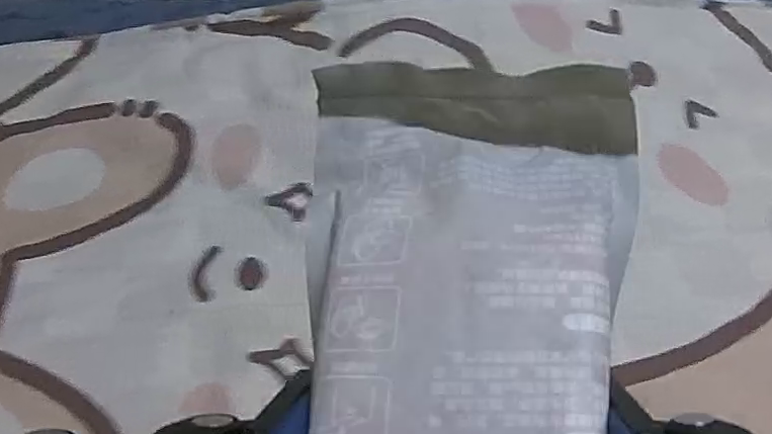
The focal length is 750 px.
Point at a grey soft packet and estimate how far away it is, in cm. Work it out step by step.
Location: (475, 201)
Edge pixels: (314, 328), (610, 345)
Span in the image = √((610 - 314)² + (345 - 328)²) = 296 px
True span ≈ 5.3 cm
Depth = focal length × true span / span in the image = 750 × 5.3 / 296 = 13.4 cm
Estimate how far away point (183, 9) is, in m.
0.49
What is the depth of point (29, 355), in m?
0.32
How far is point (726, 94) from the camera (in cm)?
45.5
